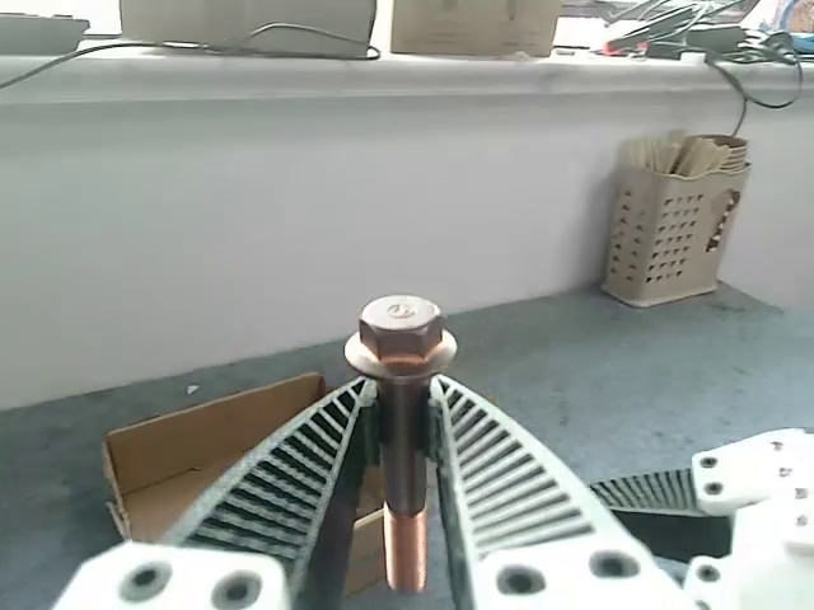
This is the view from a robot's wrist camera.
| the perforated basket width, estimated | 14.4 centimetres. |
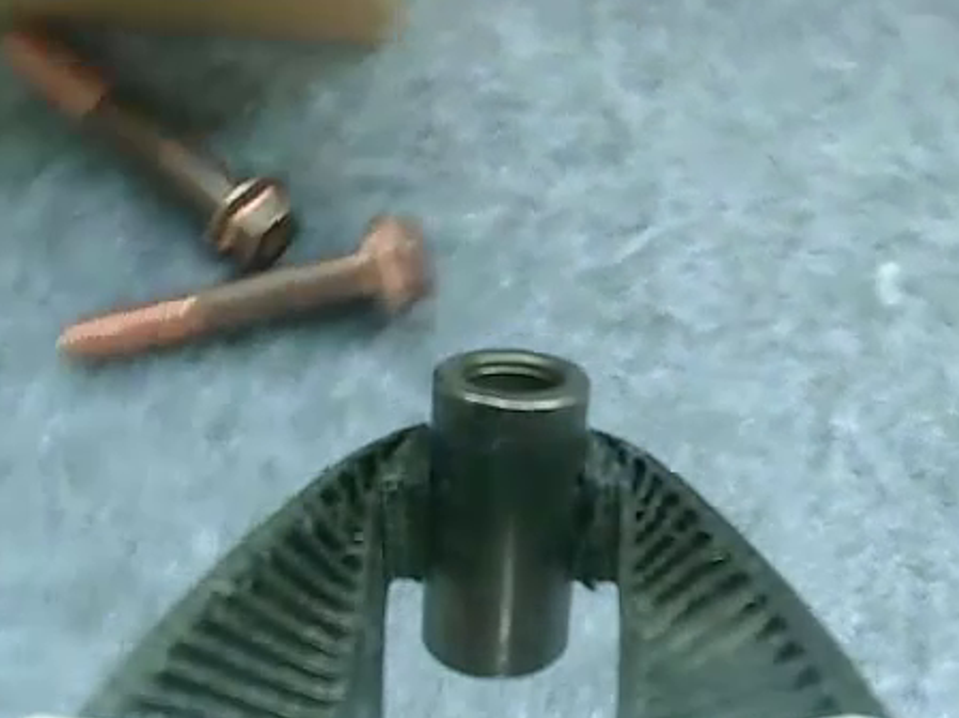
| the sleeve width, estimated | 1.6 centimetres. |
